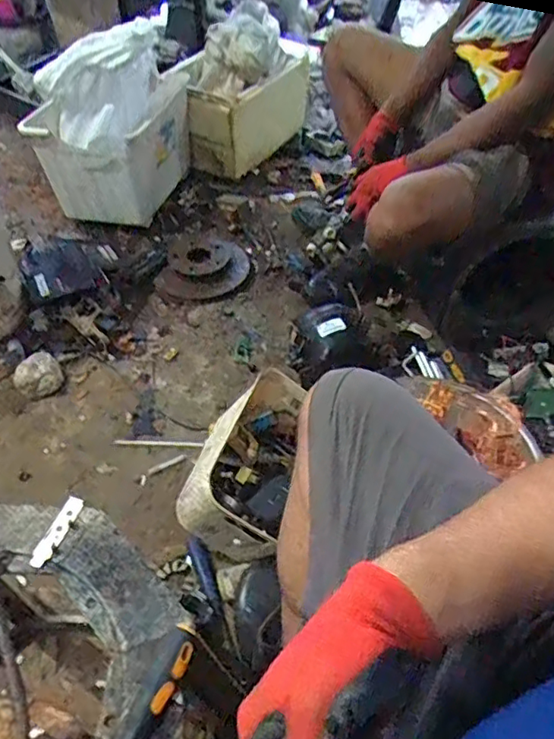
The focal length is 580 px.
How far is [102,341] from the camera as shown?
49.51 inches

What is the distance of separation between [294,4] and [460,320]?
4.516ft

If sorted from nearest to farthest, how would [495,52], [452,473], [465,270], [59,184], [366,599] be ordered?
[366,599] → [452,473] → [495,52] → [465,270] → [59,184]

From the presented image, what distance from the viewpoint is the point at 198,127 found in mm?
1612

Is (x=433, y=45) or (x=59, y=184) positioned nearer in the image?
(x=433, y=45)

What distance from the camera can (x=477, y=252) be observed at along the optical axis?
1.18 metres

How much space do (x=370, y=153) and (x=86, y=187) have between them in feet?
2.33

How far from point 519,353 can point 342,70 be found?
747mm

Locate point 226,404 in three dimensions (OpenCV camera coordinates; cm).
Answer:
(-10.1, 7.0, 115.4)

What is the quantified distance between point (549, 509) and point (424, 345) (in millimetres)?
1014

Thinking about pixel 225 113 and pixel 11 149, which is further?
pixel 11 149

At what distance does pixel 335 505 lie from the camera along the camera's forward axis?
49.7cm

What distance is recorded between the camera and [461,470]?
1.656 feet

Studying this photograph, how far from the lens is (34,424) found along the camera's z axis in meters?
1.11

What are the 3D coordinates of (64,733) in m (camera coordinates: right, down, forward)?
(-0.260, 0.444, 0.706)

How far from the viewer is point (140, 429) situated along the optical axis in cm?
111.7

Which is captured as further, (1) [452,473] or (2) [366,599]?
(1) [452,473]

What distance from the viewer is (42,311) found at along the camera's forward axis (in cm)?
128.0

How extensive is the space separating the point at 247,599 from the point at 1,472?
511 millimetres

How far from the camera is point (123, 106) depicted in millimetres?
1323

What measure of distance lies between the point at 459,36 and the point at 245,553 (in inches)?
42.69

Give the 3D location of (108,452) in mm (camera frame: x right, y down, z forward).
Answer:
(-314, 154, 1076)

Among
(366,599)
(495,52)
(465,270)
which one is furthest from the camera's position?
(465,270)
